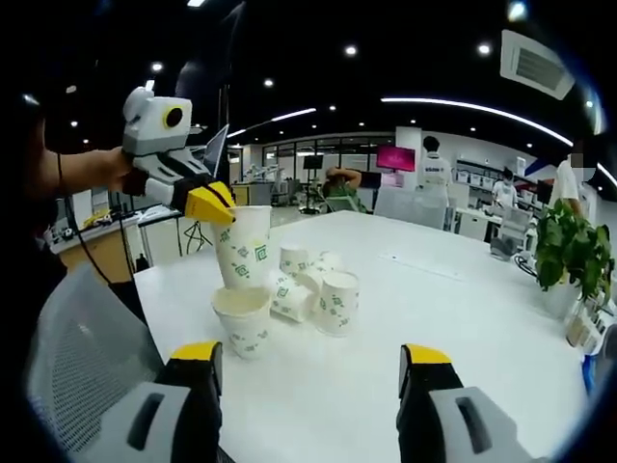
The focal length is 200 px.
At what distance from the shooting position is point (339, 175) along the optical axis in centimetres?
199.2

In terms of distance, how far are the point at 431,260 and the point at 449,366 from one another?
0.59 m

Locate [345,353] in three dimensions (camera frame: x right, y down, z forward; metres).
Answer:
(0.051, 0.148, 0.255)

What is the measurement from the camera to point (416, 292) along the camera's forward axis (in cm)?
39.9

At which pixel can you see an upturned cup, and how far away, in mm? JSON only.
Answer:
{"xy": [337, 302], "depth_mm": 272}

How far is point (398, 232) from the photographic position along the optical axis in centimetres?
85.5

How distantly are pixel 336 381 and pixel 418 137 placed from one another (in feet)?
18.19

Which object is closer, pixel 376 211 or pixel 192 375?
pixel 192 375

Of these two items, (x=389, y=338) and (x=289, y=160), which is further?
(x=289, y=160)

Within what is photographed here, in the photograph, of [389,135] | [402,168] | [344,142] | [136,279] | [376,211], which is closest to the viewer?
[136,279]

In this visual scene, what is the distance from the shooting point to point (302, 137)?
5.30 m

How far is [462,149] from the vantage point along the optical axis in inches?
138.23

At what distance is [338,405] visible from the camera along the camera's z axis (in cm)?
17.6

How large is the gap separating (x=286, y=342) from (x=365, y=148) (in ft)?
18.91

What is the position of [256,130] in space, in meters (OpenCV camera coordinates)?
(-1.526, -3.413, 5.069)

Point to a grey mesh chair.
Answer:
[76,358]

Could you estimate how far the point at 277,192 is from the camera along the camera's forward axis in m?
5.21

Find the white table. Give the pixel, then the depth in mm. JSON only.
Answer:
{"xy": [464, 319], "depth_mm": 293}

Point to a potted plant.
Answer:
(569, 251)

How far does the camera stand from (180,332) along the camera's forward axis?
0.26m

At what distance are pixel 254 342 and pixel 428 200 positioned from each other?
1179 millimetres
